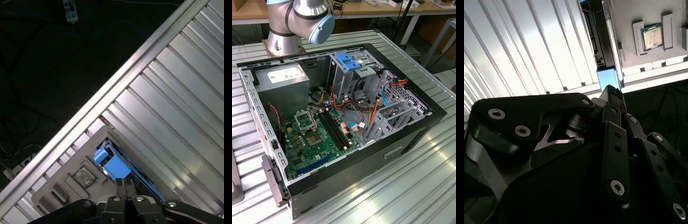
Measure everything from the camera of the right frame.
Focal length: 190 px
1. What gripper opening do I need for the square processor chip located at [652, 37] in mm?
around 35 millimetres
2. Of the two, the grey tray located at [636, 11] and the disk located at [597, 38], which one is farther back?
the grey tray
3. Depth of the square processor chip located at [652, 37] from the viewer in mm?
around 306 millimetres
